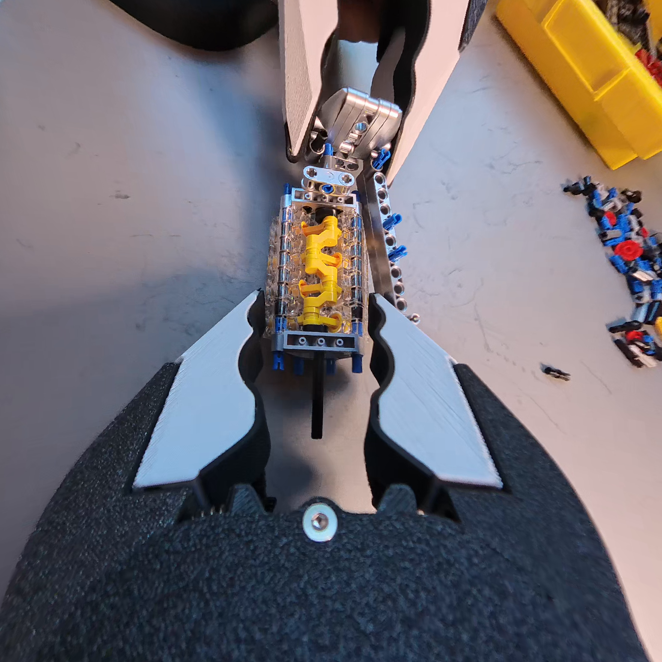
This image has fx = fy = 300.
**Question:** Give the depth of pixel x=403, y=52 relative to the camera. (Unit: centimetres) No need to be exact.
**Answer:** approx. 14 cm

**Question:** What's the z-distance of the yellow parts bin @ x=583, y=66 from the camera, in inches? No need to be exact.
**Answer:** approx. 10 in

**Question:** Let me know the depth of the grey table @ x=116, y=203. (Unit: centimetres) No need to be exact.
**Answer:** approx. 15 cm

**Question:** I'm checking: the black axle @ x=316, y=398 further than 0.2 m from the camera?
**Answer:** nope

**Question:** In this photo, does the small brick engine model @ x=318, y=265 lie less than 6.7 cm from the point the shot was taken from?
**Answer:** nope

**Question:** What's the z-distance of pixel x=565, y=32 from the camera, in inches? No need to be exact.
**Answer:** approx. 10 in

